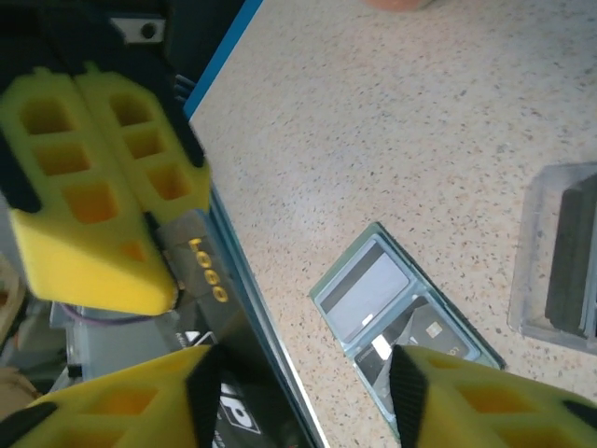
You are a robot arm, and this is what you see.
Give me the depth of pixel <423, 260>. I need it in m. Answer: ~0.308 m.
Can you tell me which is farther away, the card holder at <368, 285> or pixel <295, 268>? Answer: Pixel <295, 268>.
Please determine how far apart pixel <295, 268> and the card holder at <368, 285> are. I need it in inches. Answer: ~4.0 in.
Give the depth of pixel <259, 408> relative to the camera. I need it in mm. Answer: ~91 mm.
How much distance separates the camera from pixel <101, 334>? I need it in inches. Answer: ~29.0 in.
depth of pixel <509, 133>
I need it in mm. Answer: ~280 mm.
